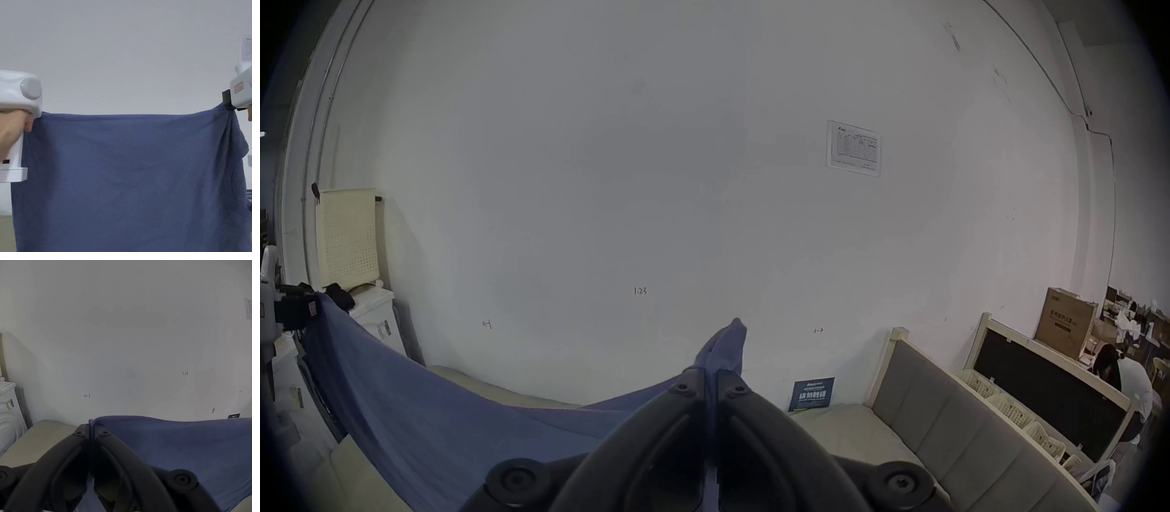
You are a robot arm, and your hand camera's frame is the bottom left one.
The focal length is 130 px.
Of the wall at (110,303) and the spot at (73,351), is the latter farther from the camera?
Yes
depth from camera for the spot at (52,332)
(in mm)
The spot at (52,332) sits about 699 mm away.
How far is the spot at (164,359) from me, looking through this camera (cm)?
I'd estimate 75.9 cm.
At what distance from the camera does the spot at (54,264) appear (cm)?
Depth: 50.1 cm.
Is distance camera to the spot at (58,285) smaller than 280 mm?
No
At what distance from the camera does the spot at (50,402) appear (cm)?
I'd estimate 91.4 cm.
